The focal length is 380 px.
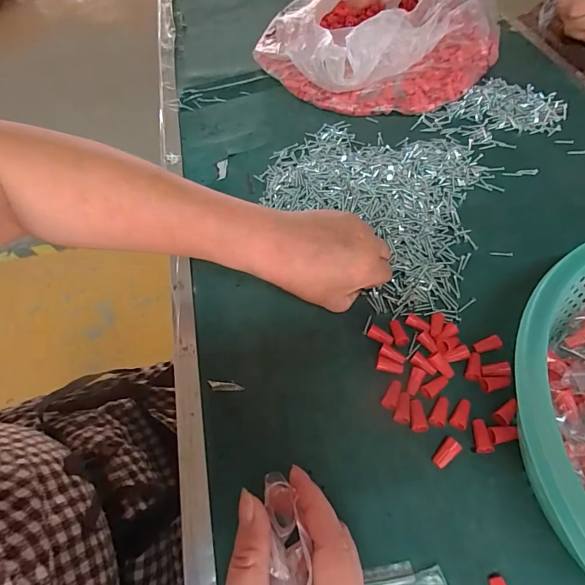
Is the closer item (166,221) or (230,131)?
(166,221)

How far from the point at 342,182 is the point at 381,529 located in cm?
31.0

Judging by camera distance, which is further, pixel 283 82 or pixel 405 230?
pixel 283 82

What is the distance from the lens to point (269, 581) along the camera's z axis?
0.639 ft

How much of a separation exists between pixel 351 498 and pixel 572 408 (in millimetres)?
170

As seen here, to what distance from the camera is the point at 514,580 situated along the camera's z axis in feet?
0.83

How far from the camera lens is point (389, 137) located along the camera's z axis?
0.48m

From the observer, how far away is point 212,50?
2.113 feet

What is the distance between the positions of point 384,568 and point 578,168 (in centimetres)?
46.8

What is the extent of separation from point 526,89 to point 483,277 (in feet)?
1.11

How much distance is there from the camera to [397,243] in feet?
1.24

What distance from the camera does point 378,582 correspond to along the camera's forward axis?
0.836ft

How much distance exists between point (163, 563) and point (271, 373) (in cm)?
17.5

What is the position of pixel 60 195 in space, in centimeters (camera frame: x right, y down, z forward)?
(-16.3, -6.9, 27.0)

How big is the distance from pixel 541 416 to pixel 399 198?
0.807ft

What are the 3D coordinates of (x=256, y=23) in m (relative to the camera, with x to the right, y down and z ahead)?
(-0.064, -0.478, 0.655)

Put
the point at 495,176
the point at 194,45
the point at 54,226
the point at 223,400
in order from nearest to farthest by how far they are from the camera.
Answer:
the point at 54,226 → the point at 223,400 → the point at 495,176 → the point at 194,45

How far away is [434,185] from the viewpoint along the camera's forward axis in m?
0.42

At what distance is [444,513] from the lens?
273 mm

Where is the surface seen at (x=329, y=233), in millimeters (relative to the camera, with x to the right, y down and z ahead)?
(30, -48, 304)

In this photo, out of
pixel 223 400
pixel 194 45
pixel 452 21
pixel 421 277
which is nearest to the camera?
pixel 223 400

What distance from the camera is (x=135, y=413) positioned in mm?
416

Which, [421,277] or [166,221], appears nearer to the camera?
[166,221]
